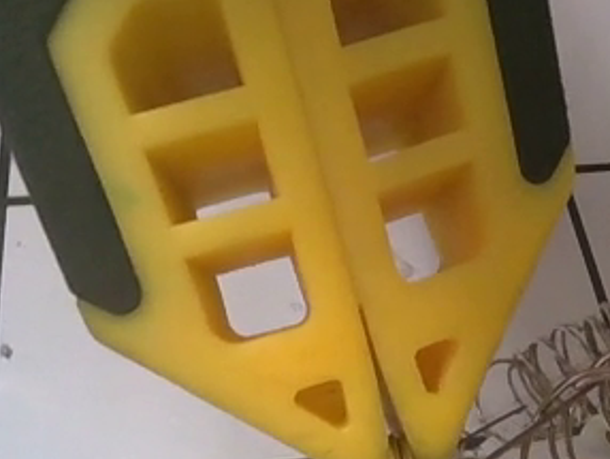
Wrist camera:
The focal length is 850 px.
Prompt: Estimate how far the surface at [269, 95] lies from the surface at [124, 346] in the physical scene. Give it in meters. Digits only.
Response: 0.027

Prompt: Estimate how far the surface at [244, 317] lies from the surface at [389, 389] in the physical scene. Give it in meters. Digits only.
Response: 0.193

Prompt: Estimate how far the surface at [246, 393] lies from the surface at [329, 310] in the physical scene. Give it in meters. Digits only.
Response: 0.012

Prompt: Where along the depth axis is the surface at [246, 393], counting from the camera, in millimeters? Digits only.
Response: 85

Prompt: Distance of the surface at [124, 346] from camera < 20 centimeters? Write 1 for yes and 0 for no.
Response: 1

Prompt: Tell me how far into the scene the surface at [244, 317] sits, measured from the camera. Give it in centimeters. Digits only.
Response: 27.8

